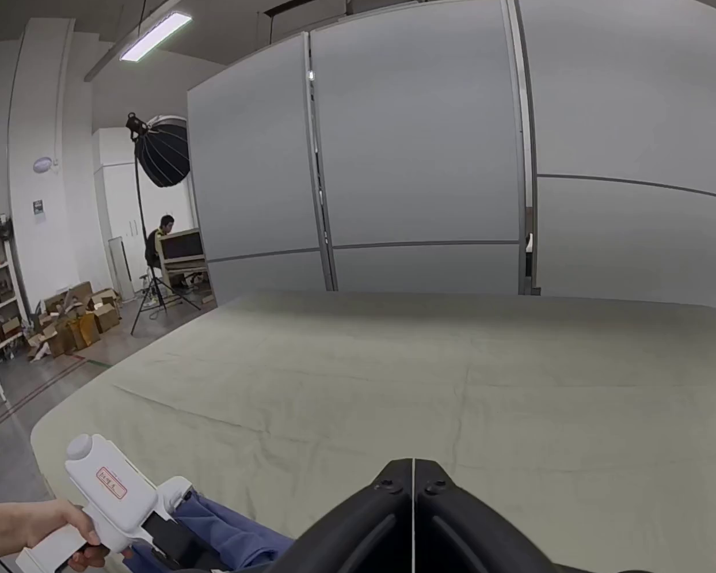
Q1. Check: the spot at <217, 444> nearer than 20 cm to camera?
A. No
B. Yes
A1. A. No

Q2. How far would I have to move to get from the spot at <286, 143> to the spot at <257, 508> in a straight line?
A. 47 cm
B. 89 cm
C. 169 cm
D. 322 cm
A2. C. 169 cm

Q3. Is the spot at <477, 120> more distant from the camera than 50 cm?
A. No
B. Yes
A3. B. Yes

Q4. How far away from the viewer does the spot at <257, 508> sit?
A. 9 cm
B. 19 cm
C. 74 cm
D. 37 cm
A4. D. 37 cm

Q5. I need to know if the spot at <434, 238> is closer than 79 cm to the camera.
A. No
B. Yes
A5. A. No

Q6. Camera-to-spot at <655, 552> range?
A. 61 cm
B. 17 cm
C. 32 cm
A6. B. 17 cm

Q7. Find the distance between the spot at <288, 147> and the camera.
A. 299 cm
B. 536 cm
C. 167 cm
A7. C. 167 cm

